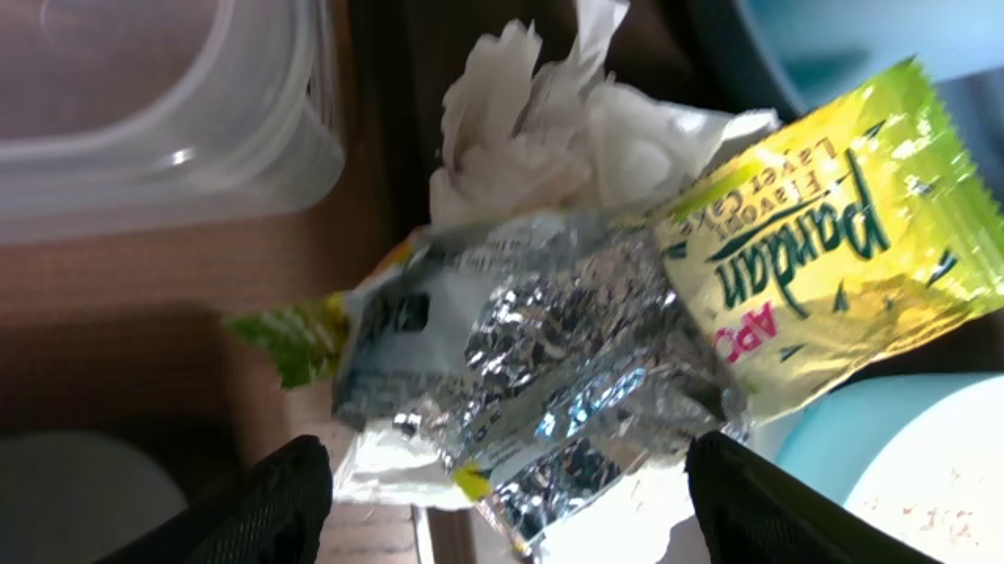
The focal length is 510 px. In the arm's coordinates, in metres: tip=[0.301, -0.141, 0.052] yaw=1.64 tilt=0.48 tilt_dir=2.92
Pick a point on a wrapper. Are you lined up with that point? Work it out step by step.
Wrapper: at (832, 242)
Where the gripper would land: (493, 444)
Error right in the image ~ 0.072 m
Error up in the image ~ 0.044 m
Image right, in the arm's axes = (cos(yaw), sin(yaw)) = (cos(1.64), sin(1.64)) = (-0.069, 0.998)
Image up, in the arm's axes = (-sin(yaw), cos(yaw)) = (-0.998, -0.069)
Move = error right * image right + error up * image up = 0.072 * (-0.069, 0.998) + 0.044 * (-0.998, -0.069) = (-0.049, 0.069) m
Goal = tip + move = (0.301, -0.141) + (-0.049, 0.069) = (0.252, -0.072) m
Distance to move = sqrt((-0.049)**2 + 0.069**2) = 0.085 m
Lined up (within 0.02 m)? 0.085 >= 0.02, so no
